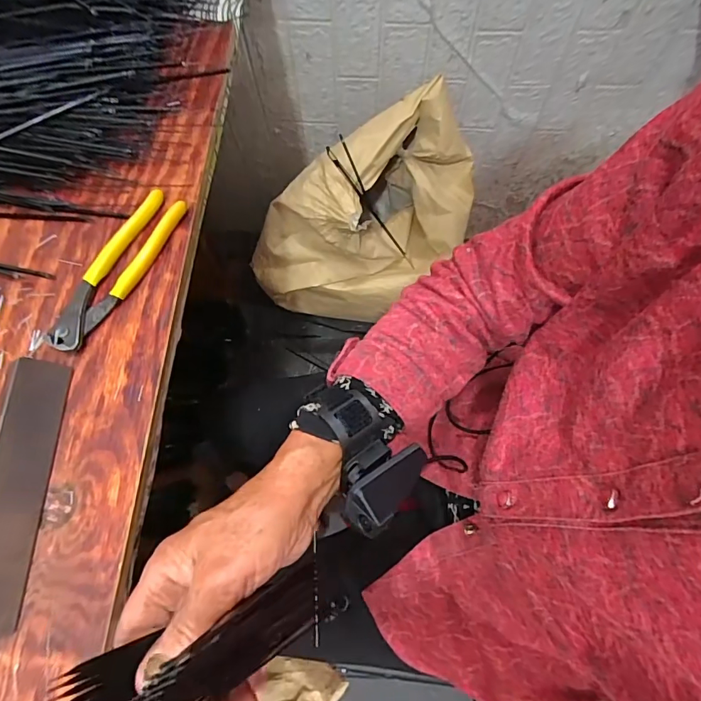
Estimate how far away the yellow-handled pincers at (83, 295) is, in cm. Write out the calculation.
Edges: (180, 200), (59, 350)
Real size ≈ 16.8 cm
Size in the image = √((180 − 59)² + (350 − 200)²) = 193 px
Focal length ≈ 440 px
Distance from the camera = focal length × real size / size in the image = 440 × 16.8 / 193 = 38.3 cm
